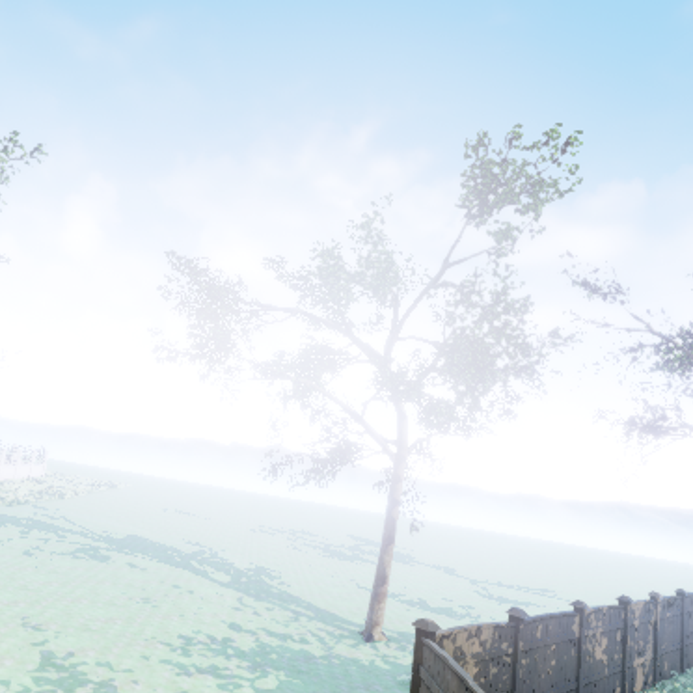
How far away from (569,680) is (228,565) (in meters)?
15.7

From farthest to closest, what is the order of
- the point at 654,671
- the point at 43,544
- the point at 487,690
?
1. the point at 43,544
2. the point at 654,671
3. the point at 487,690

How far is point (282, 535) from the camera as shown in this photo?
4150cm

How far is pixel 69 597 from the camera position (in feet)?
51.3

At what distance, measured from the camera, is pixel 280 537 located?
40228 millimetres

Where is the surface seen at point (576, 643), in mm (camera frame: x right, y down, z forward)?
(4859, 6539, 14193)

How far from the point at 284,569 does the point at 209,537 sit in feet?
26.0

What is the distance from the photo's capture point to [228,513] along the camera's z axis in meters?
50.6

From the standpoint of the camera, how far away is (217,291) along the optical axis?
23.2 metres

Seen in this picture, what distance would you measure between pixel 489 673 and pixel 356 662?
19.2 feet

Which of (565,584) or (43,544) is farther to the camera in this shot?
(565,584)

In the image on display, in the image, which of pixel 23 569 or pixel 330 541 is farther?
pixel 330 541

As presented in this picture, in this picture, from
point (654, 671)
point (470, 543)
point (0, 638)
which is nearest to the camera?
point (0, 638)

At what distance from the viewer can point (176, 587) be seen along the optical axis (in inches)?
761

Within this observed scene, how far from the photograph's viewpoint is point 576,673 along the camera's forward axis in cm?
1413

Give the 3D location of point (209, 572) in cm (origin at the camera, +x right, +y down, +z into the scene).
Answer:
(-554, 898, 2302)

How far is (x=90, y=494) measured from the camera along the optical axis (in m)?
45.7

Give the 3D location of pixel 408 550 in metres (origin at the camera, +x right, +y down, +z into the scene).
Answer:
(4.25, 15.49, 46.68)

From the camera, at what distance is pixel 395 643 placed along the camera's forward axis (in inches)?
723

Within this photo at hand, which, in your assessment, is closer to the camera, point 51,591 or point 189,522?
point 51,591

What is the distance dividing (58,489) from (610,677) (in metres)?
40.2

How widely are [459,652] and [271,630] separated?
8517mm
